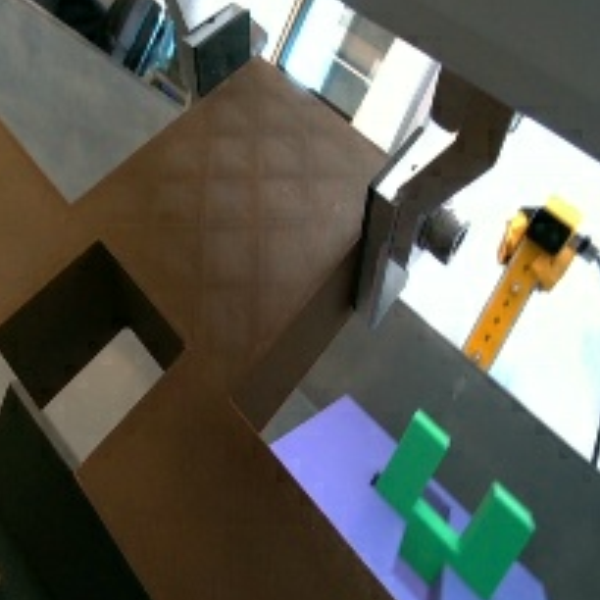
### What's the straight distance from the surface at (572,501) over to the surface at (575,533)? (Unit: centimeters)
That's roughly 2.5 centimetres.

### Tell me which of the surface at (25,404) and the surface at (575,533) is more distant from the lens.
It would be the surface at (575,533).

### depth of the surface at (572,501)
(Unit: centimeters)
Estimated at 51.5 centimetres.

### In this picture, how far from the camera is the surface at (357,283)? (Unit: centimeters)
Looks like 12.1 centimetres.

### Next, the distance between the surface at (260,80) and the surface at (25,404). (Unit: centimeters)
Straight line: 15.7 centimetres.

